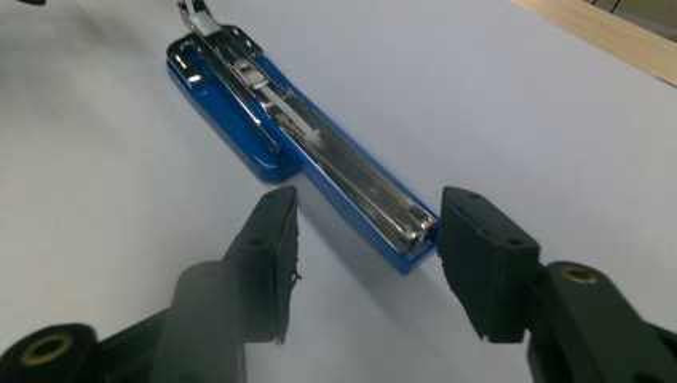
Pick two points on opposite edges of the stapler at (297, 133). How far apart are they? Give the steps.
Physical size ~ 4.7 cm
Opposite edges: (257, 176), (320, 110)
Apparent size = sqrt((320 - 257)**2 + (176 - 110)**2) = 91 px
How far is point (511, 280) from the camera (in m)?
0.07
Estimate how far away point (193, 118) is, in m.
0.21
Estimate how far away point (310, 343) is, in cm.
14.1
